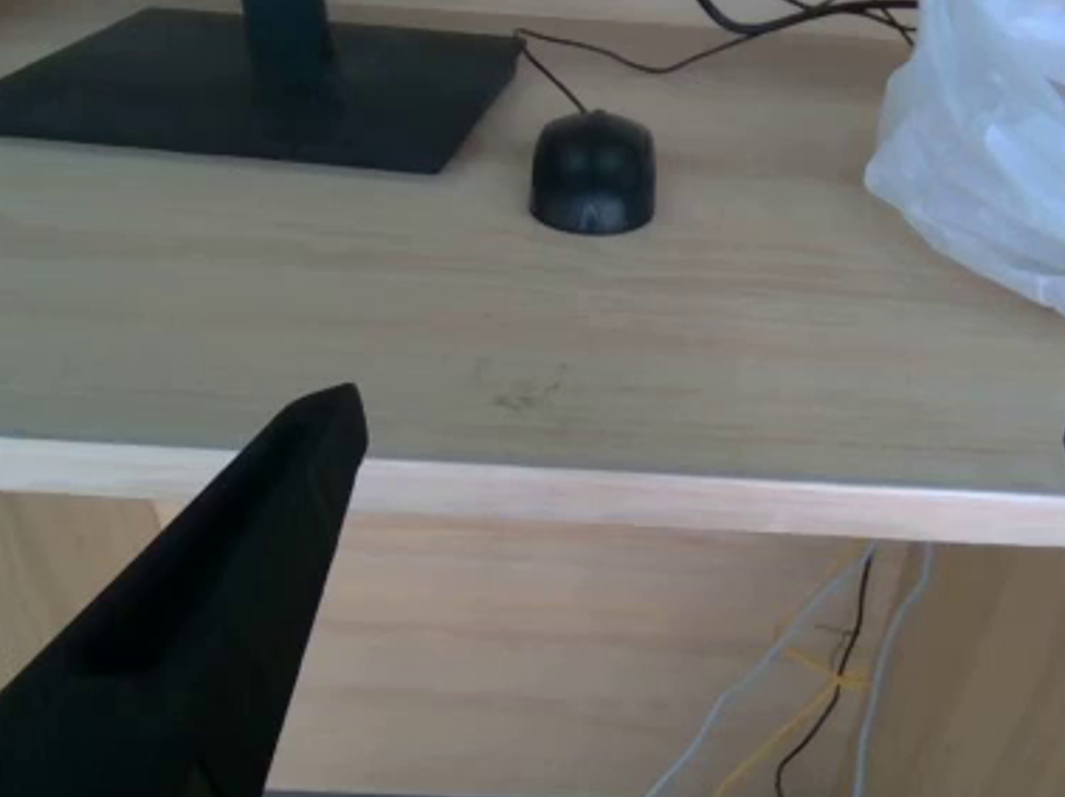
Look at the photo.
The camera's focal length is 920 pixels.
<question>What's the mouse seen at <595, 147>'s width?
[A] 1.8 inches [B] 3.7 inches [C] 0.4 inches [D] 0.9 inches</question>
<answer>A</answer>
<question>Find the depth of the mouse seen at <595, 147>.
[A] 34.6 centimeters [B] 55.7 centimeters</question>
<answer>A</answer>
